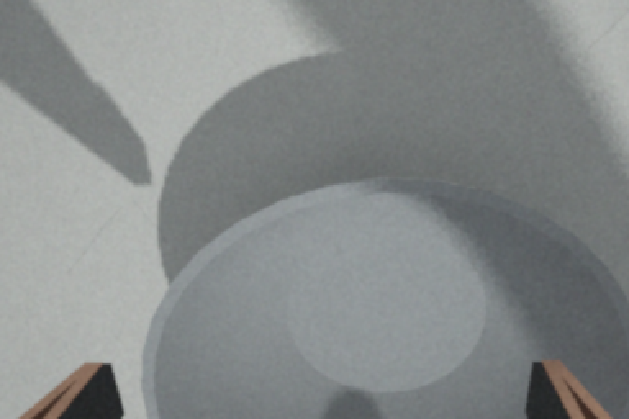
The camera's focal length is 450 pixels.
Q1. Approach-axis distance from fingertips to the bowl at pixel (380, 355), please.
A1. Around 5.7 cm

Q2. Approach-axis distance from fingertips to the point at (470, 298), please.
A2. Around 5.6 cm

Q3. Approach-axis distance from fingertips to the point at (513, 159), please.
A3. Around 5.9 cm

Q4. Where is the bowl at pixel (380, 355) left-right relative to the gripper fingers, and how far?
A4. Right: 1.3 cm

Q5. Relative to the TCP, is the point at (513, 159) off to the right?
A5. Yes

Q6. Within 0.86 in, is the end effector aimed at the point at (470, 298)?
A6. No

